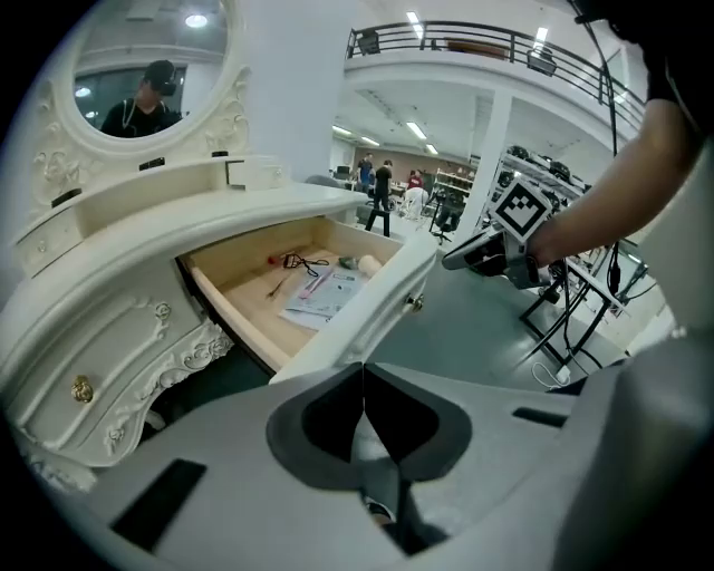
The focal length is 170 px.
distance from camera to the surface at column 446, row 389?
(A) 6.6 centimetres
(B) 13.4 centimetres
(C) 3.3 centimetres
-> A
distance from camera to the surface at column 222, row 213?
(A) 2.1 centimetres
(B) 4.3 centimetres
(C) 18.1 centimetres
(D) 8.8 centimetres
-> C
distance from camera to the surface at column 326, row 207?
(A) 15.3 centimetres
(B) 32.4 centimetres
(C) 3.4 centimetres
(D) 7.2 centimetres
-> B
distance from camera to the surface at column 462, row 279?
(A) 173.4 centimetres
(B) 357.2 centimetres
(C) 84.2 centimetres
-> A
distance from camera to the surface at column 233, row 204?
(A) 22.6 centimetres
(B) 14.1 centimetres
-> A
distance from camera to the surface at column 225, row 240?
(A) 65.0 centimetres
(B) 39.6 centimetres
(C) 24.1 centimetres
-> C
